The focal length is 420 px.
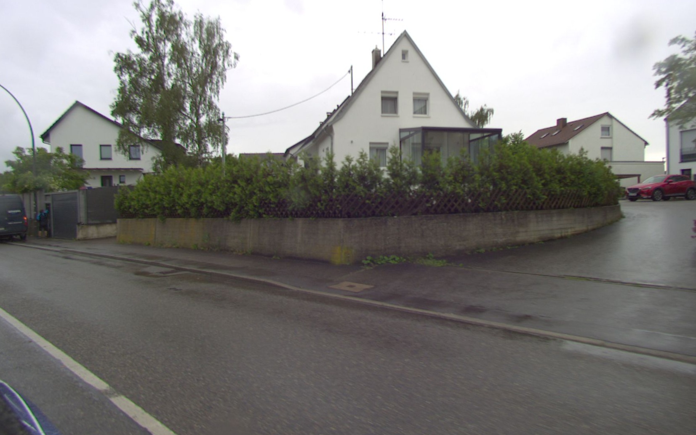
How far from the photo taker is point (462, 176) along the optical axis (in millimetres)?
10618

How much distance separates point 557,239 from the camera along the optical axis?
11632mm

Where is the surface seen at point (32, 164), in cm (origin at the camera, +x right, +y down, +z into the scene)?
(-2270, -369, 3105)

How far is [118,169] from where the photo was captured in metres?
38.6

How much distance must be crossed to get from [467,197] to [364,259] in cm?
314

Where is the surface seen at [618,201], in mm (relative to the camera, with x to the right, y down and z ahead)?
(10100, -572, 15276)

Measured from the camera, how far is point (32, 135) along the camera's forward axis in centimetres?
2752

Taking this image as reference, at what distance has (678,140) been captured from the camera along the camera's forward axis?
3076cm

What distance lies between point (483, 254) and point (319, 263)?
4.05m

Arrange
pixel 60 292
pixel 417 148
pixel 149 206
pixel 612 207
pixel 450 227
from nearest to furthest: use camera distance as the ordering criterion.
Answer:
pixel 60 292 → pixel 450 227 → pixel 612 207 → pixel 149 206 → pixel 417 148

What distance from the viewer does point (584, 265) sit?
8613mm

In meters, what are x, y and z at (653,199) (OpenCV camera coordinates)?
(17.44, -1.01, 23.31)

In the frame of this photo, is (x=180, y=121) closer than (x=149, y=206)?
No

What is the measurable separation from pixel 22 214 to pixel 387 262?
1006 inches

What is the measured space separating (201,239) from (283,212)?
13.8ft

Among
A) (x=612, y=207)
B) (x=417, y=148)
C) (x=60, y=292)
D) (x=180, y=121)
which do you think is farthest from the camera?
(x=180, y=121)

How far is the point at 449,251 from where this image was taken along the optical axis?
398 inches

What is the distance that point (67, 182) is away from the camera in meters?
31.1

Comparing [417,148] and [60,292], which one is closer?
[60,292]

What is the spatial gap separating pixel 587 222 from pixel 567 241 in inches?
61.3

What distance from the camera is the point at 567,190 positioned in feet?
39.9

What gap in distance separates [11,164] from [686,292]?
3792cm

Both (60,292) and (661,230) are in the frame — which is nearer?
(60,292)
